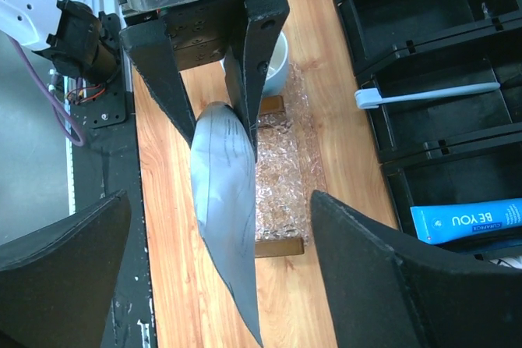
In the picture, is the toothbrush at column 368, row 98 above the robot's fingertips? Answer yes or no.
Yes
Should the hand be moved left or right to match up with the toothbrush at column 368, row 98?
Right
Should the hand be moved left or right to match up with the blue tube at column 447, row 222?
Right
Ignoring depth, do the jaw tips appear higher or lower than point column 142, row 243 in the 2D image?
Higher
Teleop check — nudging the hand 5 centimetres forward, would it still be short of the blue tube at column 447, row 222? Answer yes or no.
Yes
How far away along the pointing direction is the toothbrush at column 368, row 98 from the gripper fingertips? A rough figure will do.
Approximately 23 centimetres
